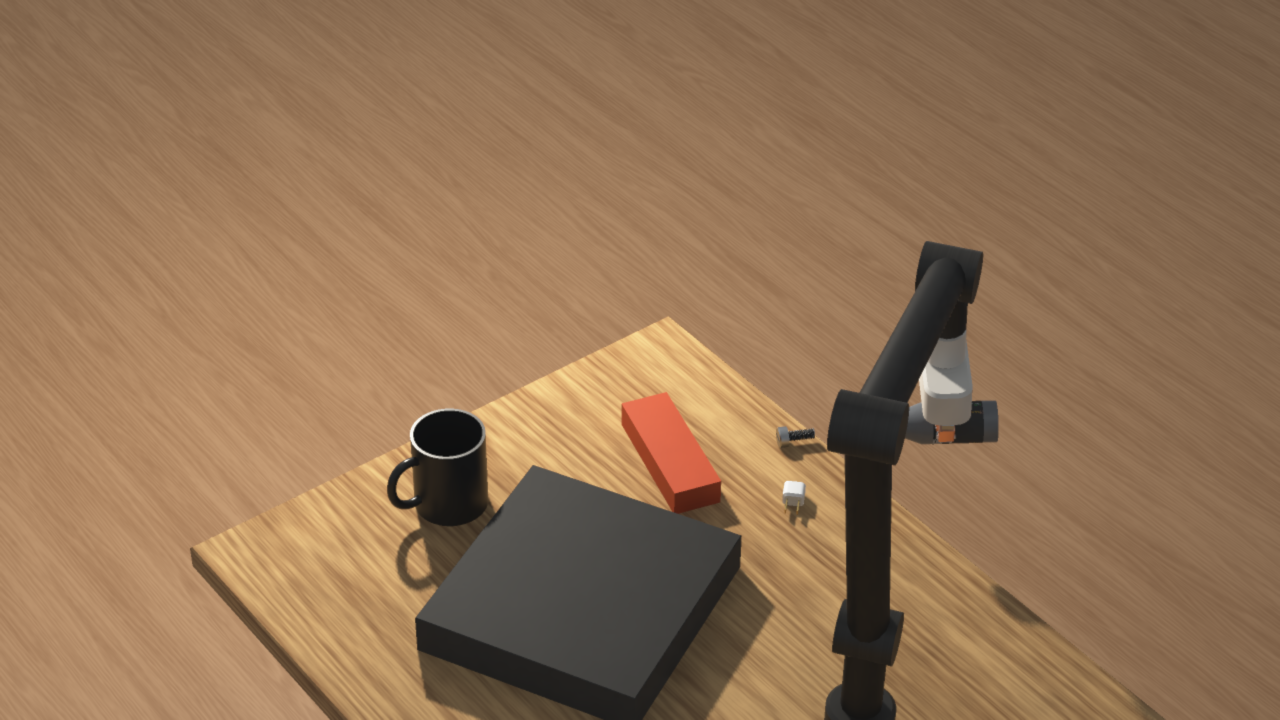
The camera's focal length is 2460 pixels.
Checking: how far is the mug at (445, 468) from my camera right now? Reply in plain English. Along the camera's viewing axis, the mug at (445, 468) is 8.3 ft out.
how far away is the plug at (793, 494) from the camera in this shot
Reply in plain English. The distance from the camera to the plug at (793, 494) is 8.6 ft.
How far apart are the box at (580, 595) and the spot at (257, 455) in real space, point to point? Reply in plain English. A string stretched from the box at (580, 595) to the spot at (257, 455) would measure 4.5 ft.
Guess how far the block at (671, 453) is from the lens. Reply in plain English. The distance between the lens and the block at (671, 453) is 8.7 ft.
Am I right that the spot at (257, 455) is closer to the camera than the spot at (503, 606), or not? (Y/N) N.
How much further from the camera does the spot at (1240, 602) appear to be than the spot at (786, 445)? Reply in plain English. From the viewpoint, the spot at (1240, 602) is farther than the spot at (786, 445) by approximately 2.7 ft.
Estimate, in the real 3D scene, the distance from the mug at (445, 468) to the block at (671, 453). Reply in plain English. The vector from the mug at (445, 468) to the block at (671, 453) has a length of 0.8 ft.
